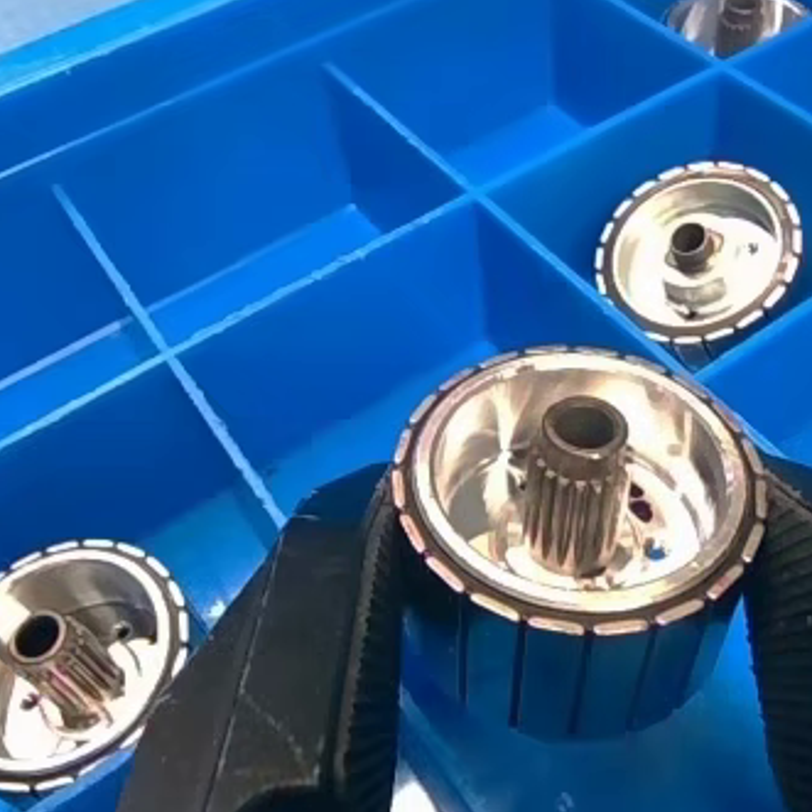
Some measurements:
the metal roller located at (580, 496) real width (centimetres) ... 3.2
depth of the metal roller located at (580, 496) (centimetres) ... 8.5
